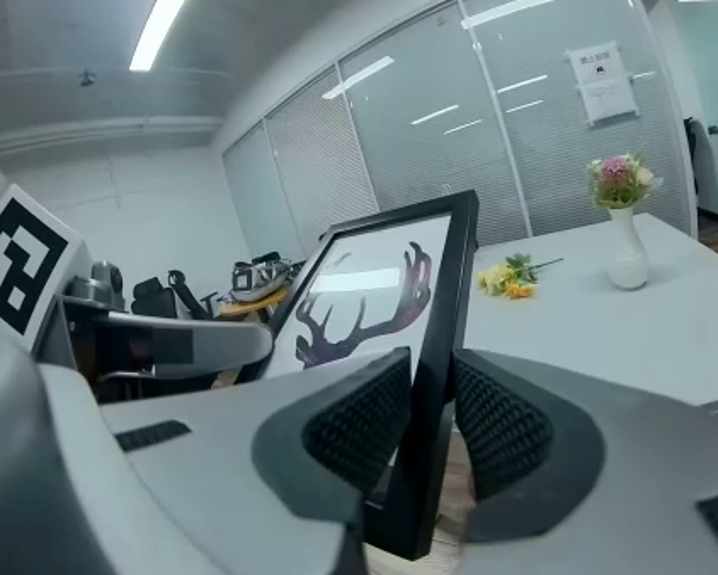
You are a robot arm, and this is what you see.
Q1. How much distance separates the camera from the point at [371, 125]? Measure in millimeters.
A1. Around 1758 mm.

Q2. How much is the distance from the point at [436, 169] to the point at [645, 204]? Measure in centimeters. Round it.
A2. Straight line: 142 cm.

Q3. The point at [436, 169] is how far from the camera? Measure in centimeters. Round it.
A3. That's 160 cm.

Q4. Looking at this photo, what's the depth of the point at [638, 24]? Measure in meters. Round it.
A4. It's about 0.37 m away.

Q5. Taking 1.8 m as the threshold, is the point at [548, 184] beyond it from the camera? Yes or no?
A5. No

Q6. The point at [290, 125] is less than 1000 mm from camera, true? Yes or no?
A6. No

